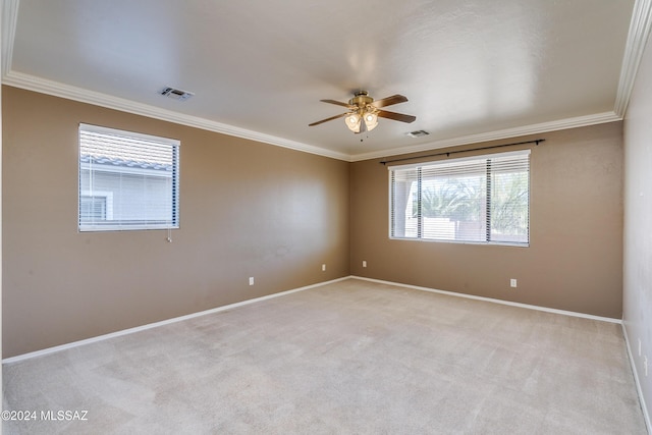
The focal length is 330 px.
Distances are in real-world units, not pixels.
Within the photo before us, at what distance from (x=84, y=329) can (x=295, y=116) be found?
331 centimetres

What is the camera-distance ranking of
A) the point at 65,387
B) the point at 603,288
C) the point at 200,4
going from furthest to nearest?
1. the point at 603,288
2. the point at 65,387
3. the point at 200,4

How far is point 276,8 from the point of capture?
6.77ft

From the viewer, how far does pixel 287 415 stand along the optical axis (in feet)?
7.29

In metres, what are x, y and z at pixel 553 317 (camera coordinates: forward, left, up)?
(4.21, -2.91, -1.27)

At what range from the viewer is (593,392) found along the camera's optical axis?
8.11 feet

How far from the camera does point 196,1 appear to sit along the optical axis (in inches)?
78.7

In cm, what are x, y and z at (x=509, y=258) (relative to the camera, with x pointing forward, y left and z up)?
(482, -269, -60)

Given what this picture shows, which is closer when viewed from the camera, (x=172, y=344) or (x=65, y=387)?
(x=65, y=387)

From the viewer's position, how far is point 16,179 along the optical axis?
304 cm

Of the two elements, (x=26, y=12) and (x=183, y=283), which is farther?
(x=183, y=283)

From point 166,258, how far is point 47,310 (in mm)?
1199

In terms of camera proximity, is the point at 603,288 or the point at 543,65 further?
the point at 603,288

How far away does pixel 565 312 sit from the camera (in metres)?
4.33

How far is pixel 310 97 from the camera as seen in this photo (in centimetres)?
349

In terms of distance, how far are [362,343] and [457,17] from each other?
291cm

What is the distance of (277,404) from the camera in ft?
7.65

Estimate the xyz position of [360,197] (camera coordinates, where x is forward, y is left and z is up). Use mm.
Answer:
(6699, -694, 414)

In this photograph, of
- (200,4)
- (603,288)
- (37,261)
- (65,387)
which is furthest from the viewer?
(603,288)

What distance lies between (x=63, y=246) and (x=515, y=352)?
4.56 meters

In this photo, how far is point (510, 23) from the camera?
7.29 feet

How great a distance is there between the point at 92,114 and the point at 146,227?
1319 millimetres

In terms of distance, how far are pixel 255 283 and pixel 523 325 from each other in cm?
361
